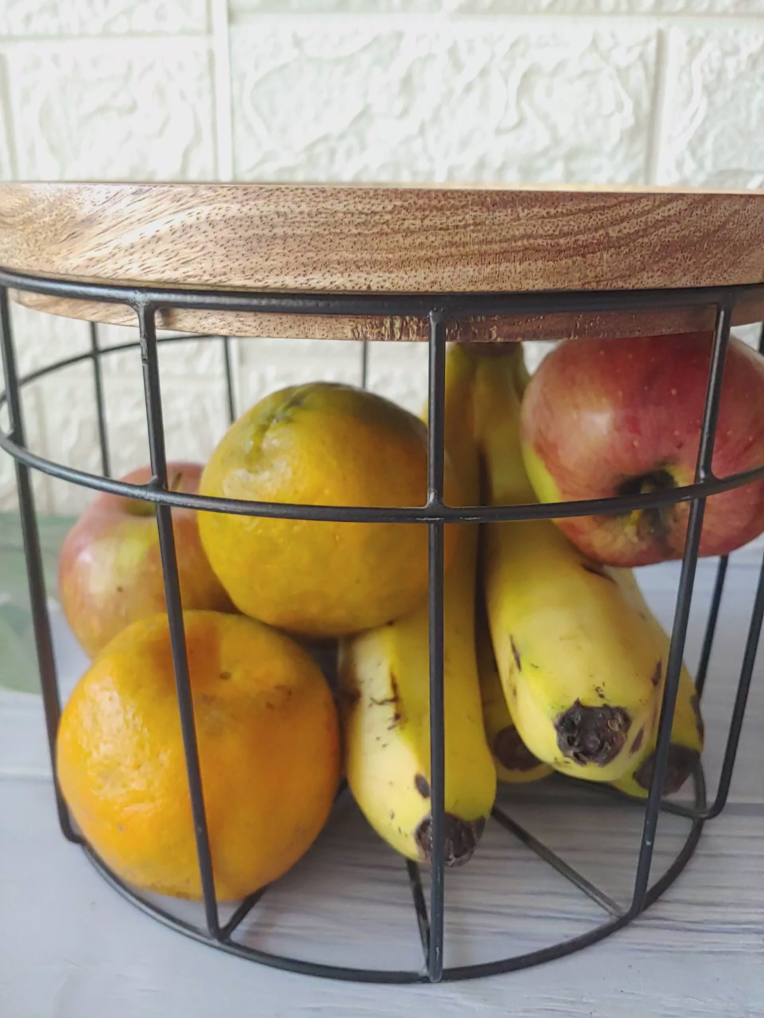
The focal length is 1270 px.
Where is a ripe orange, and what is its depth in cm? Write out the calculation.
Position in the image: (234, 753)
Edge pixels: (67, 800), (334, 709)
Size in the image = √((334 - 67)² + (800 - 709)²) = 282 px
True size ≈ 7.4 cm
Depth = focal length × true size / size in the image = 1270 × 7.4 / 282 = 33.3 cm
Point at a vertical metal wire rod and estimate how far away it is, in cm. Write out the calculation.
Position in the image: (437, 647)
Edge pixels: (432, 311), (437, 978)
Size in the image = √((437 - 432)² + (978 - 311)²) = 667 px
True size ≈ 15.7 cm
Depth = focal length × true size / size in the image = 1270 × 15.7 / 667 = 29.9 cm
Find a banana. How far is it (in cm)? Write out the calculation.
Position in the image: (404, 690)
Edge pixels: (408, 857), (457, 352)
Size in the image = √((457 - 408)² + (857 - 352)²) = 507 px
True size ≈ 14.0 cm
Depth = focal length × true size / size in the image = 1270 × 14.0 / 507 = 35.1 cm
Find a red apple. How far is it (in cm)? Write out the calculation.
Position in the image: (131, 562)
Edge pixels: (68, 621), (201, 475)
Size in the image = √((201 - 68)² + (621 - 475)²) = 197 px
True size ≈ 6.4 cm
Depth = focal length × true size / size in the image = 1270 × 6.4 / 197 = 41.3 cm
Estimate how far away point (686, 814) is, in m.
0.384
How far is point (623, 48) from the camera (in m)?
0.572
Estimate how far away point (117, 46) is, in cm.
60.2
